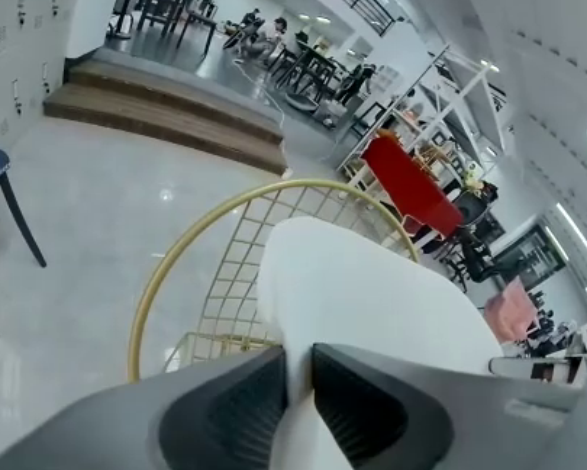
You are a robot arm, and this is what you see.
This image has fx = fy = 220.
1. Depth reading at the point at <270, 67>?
Maybe 3.34 metres.
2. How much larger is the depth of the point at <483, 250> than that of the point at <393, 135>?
Estimated 0.77 metres.
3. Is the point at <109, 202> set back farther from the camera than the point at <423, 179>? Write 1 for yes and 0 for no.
0
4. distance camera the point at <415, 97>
Looks like 4.18 metres.
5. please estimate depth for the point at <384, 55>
About 5.20 metres.
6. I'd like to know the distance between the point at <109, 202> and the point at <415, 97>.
I get 5.76 metres.
